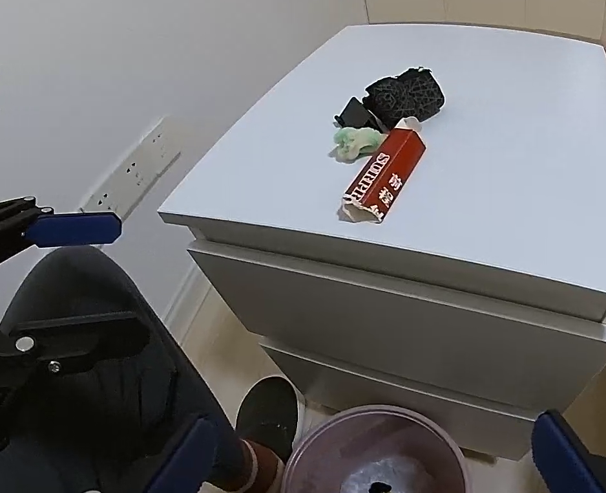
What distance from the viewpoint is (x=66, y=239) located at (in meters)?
0.201

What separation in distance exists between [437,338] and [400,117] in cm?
16.2

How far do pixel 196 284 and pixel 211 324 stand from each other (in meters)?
0.100

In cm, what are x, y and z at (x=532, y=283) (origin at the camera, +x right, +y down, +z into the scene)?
(11.8, 1.6, 18.2)

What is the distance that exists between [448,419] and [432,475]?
15.0cm

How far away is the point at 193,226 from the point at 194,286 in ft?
1.966

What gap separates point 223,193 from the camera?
294 mm

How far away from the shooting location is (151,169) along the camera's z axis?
73.9 cm

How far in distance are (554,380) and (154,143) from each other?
75.5 centimetres

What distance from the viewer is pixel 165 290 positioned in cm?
81.2

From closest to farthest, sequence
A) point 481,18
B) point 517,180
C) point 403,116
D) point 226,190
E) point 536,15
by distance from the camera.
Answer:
1. point 517,180
2. point 403,116
3. point 226,190
4. point 536,15
5. point 481,18

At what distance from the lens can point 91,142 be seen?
24.06 inches

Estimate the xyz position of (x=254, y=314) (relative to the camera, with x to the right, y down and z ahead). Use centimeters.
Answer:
(-5.0, 6.7, 39.4)

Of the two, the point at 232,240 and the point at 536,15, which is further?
the point at 536,15

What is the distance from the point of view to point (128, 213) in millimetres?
704

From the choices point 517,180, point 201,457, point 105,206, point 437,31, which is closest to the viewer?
point 201,457

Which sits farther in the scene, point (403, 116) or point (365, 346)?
point (365, 346)

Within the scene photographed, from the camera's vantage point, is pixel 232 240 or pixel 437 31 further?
pixel 437 31

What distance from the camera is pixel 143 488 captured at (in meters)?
0.070

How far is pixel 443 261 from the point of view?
0.203 metres

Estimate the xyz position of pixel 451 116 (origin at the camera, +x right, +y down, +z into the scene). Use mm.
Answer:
(110, -104, 284)

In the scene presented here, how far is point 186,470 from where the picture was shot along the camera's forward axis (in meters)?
0.087

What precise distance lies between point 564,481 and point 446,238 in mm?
149
